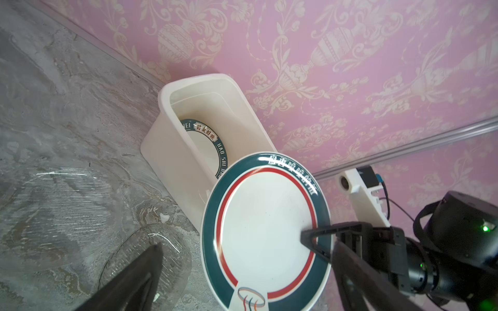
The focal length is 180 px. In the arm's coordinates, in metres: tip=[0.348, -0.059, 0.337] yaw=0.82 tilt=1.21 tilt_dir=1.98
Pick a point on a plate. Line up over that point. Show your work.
Plate: pixel (267, 202)
Spot straight below the gripper: (100, 266)
Error right in the image ~ 0.107 m
Error up in the image ~ 0.064 m
Image right, in the arm's axes = (cos(yaw), sin(yaw)) = (cos(0.82), sin(0.82)) = (0.682, 0.731)
Image up, in the arm's axes = (-sin(yaw), cos(yaw)) = (-0.731, 0.682)
Move = error right * image right + error up * image up = 0.107 * (0.682, 0.731) + 0.064 * (-0.731, 0.682) = (0.026, 0.122) m
Target = tip + move = (0.348, -0.059) + (0.026, 0.122) = (0.374, 0.063) m
Length of the move = sqrt(0.026**2 + 0.122**2) = 0.125 m
Lined up already (within 0.02 m)? 0.125 >= 0.02, so no
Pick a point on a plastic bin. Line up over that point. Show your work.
Plastic bin: pixel (206, 98)
Spot straight below the gripper: (100, 266)
Error right in the image ~ 0.074 m
Error up in the image ~ 0.333 m
Image right, in the arm's axes = (cos(yaw), sin(yaw)) = (cos(0.82), sin(0.82)) = (0.682, 0.731)
Image up, in the arm's axes = (-sin(yaw), cos(yaw)) = (-0.731, 0.682)
Move = error right * image right + error up * image up = 0.074 * (0.682, 0.731) + 0.333 * (-0.731, 0.682) = (-0.193, 0.281) m
Target = tip + move = (0.348, -0.059) + (-0.193, 0.281) = (0.155, 0.222) m
Length of the move = sqrt((-0.193)**2 + 0.281**2) = 0.341 m
Lined up already (within 0.02 m)? 0.341 >= 0.02, so no
